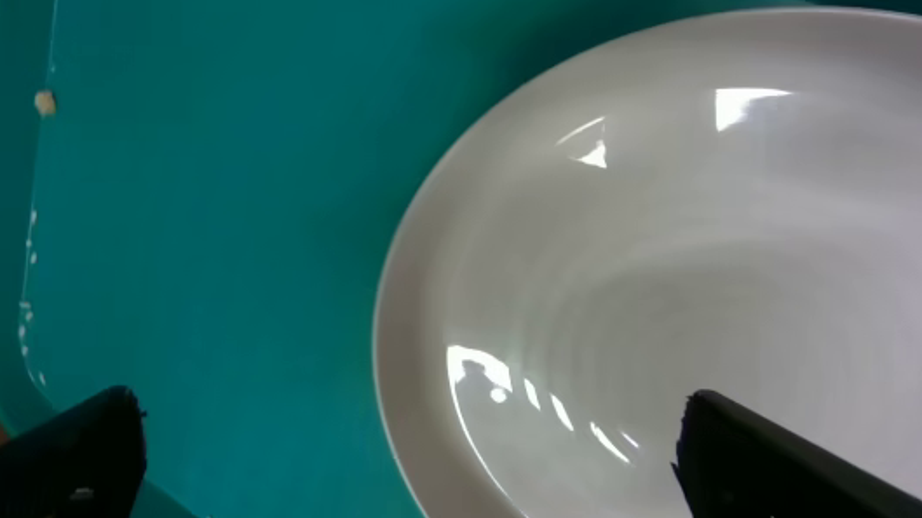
Question: So how far away from us is the plate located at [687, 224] in this picture?
Answer: 149 millimetres.

Question: Shift needed to aim at the plate, excluding any forward motion?
Answer: Right: 73 millimetres; up: 6 millimetres.

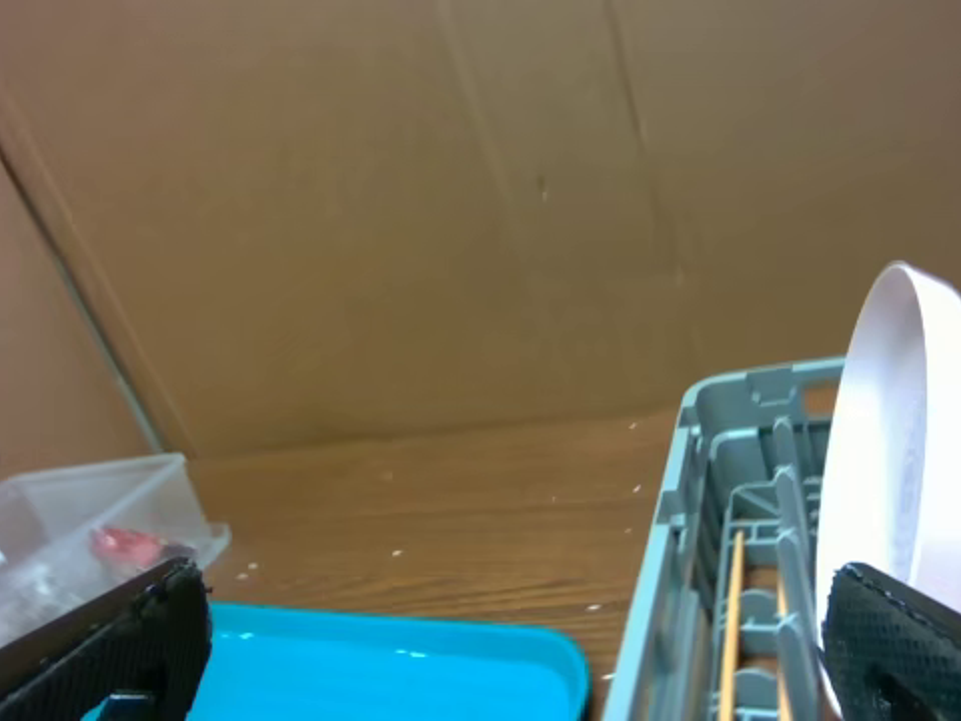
Question: So how far away from us is the grey dish rack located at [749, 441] in this picture?
Answer: 450 millimetres.

